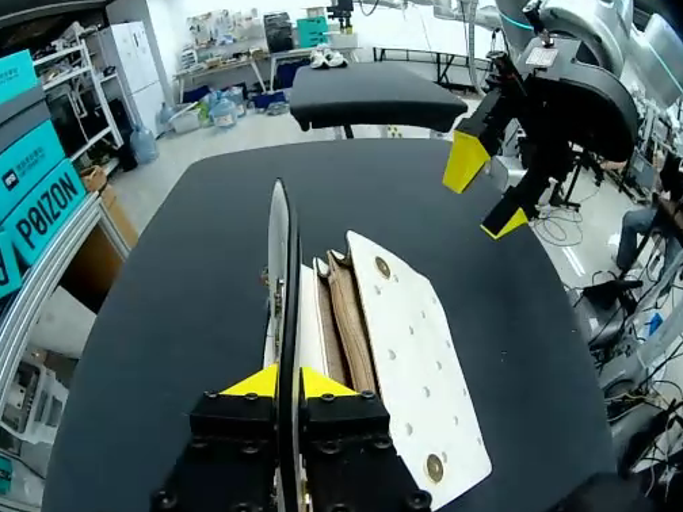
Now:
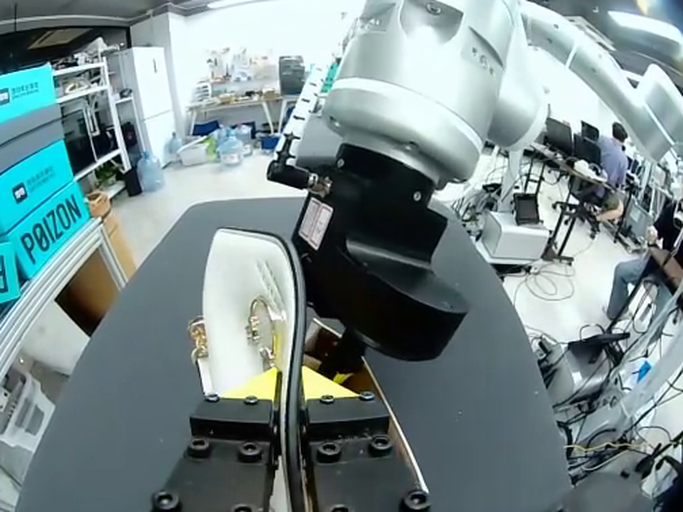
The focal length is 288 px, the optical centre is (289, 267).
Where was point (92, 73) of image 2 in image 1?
[72, 57]
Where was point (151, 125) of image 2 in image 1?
[139, 98]
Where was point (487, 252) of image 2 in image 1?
hidden
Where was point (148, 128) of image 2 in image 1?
[136, 101]
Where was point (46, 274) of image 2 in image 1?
[47, 257]
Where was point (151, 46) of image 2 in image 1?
[129, 22]
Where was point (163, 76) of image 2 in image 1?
[145, 49]
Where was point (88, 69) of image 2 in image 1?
[68, 54]
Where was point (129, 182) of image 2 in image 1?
[123, 157]
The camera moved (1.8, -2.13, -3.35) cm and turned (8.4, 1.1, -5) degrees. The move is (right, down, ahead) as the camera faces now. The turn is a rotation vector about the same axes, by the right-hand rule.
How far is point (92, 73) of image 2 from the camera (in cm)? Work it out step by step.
Match in image 1: (72, 57)
Lens distortion: too large to triangulate
Estimated depth ≈ 227.7 cm
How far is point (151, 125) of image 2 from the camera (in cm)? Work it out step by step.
Match in image 1: (139, 98)
Lens distortion: too large to triangulate
Estimated depth ≈ 348.3 cm
